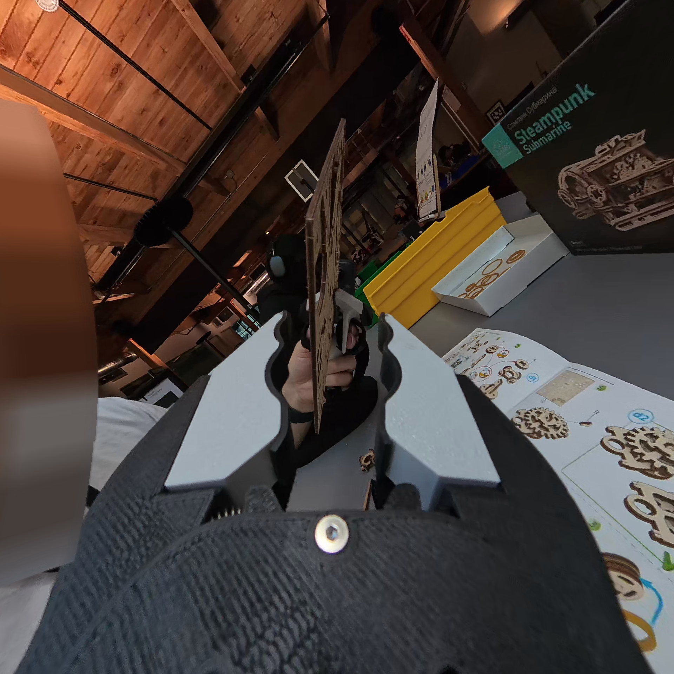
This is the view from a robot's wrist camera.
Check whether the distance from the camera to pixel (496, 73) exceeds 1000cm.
no
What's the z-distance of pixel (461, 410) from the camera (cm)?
7.9cm
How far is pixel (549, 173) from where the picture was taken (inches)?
10.5in
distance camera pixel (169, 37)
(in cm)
253.7cm
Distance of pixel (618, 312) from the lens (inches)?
8.8in
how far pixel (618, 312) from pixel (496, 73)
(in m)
6.091m
